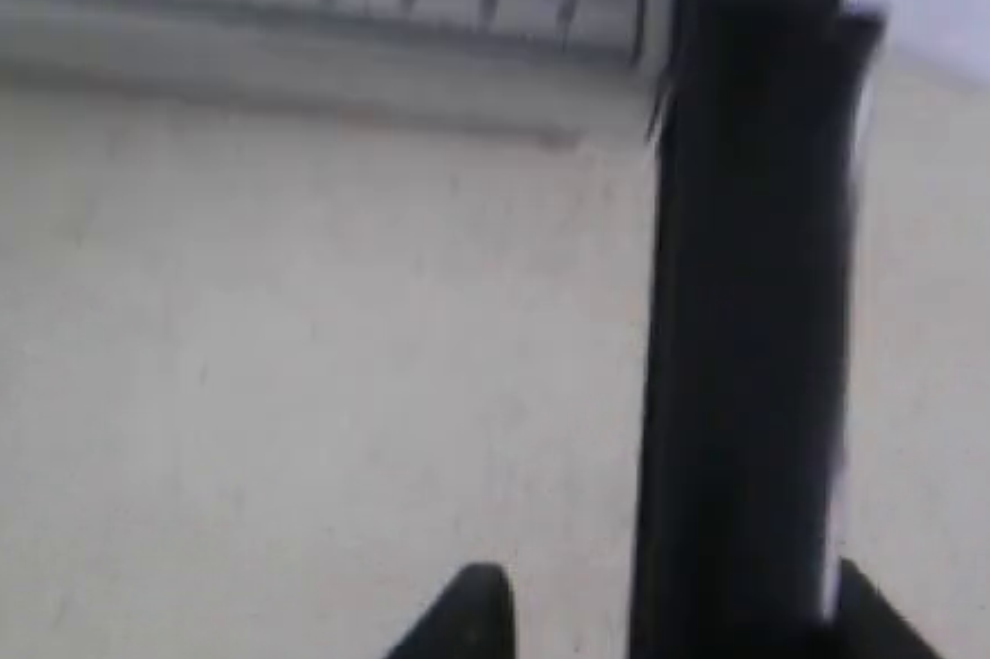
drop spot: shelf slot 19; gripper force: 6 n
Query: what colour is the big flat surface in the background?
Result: pale off-white or light grey
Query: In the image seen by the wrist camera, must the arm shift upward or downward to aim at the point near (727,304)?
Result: up
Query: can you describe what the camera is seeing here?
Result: it's a blurry close view of a pale, slightly marked surface with a long dark object running up the right side. dark gripper tips poke in along the bottom edge, and there's a light strip with some dark marks along the top left.
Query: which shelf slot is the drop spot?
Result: the drop spot is shelf slot 19.
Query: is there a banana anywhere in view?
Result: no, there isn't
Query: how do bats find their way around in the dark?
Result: most bats use echolocation, making high-pitched sounds and listening for the echoes.
